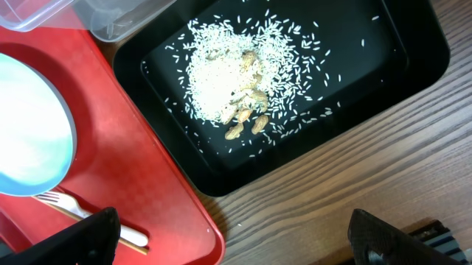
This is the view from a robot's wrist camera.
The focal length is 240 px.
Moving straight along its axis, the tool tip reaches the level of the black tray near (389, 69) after 18.2 cm.
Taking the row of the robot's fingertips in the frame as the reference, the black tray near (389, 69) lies above it.
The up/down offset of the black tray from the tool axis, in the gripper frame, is 2.8 cm up.
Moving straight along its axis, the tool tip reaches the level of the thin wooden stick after 16.6 cm.
